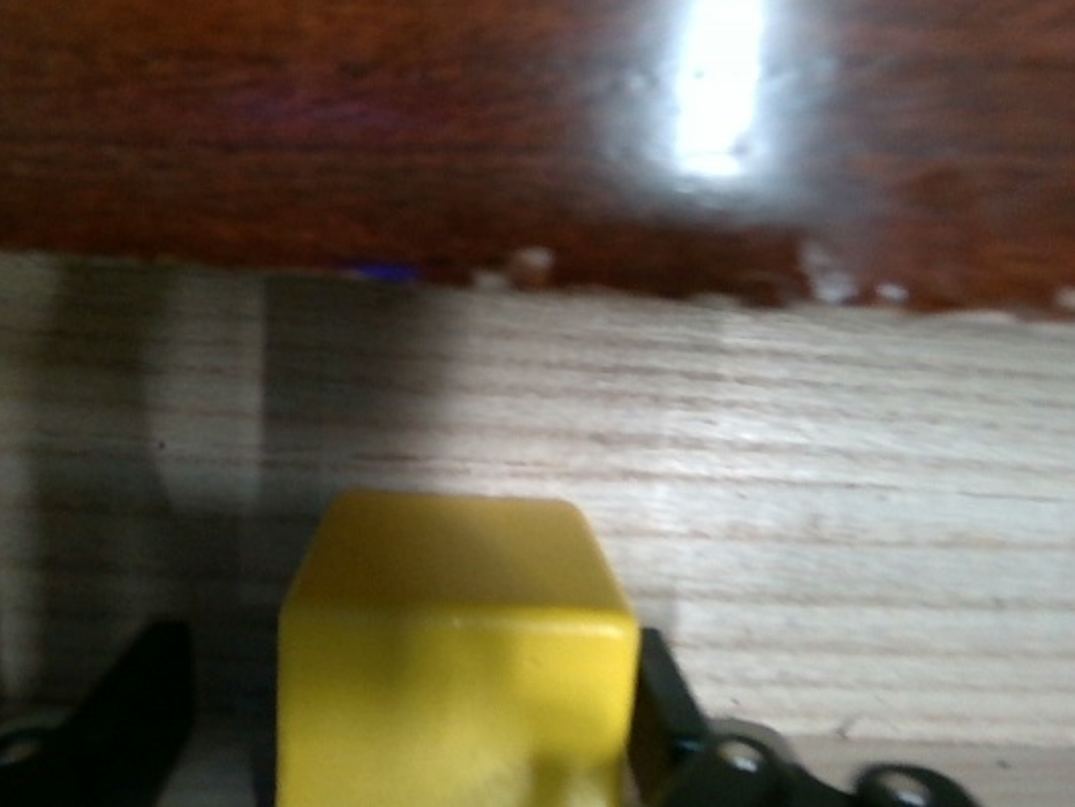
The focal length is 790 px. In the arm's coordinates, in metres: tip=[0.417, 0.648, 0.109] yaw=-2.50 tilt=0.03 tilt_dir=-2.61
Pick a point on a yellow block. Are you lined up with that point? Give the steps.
Yellow block: at (451, 668)
Spot straight below the gripper: (413, 651)
Gap right in the image ≈ 0.007 m
Gap up in the image ≈ 0.025 m (measured in the arm's xy plane; from this camera angle, the point appears below the landing spot)
Image right, in the arm's axes = (cos(yaw), sin(yaw)) = (cos(-2.50), sin(-2.50)) = (-0.801, -0.598)
Image up, in the arm's axes = (-sin(yaw), cos(yaw)) = (0.598, -0.801)
Move = gap right × image right + gap up × image up = 0.007 × (-0.801, -0.598) + 0.025 × (0.598, -0.801) = (0.009, -0.024) m
Goal = tip + move = (0.417, 0.648) + (0.009, -0.024) = (0.426, 0.624) m
Distance to move = √(0.009² + (-0.024)²) = 0.026 m
Lined up (within 0.02 m)? 0.026 ≥ 0.02, so no
